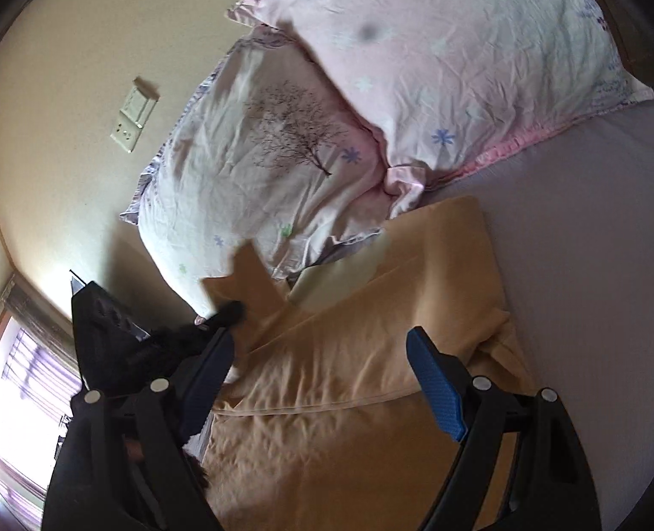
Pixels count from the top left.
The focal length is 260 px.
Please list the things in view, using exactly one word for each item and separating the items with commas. Pillows, bed, cloth, gripper, wall, switch, outlet, window, curtain
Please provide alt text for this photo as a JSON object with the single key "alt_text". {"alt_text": "A tilted view of a bed with two patterned pillows and a tan cloth, with black gripper parts in the foreground and a bright window to the left."}
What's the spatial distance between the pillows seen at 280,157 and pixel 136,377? 0.287 metres
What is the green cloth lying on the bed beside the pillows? The cloth is tan, not green.
